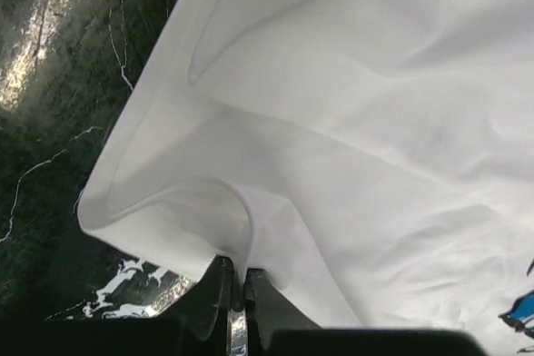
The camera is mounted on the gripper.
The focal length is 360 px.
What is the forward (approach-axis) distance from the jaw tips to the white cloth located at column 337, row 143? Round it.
5 cm.
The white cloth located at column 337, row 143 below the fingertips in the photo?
No.
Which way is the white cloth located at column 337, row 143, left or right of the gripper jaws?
Right.
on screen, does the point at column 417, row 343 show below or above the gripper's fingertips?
Below.
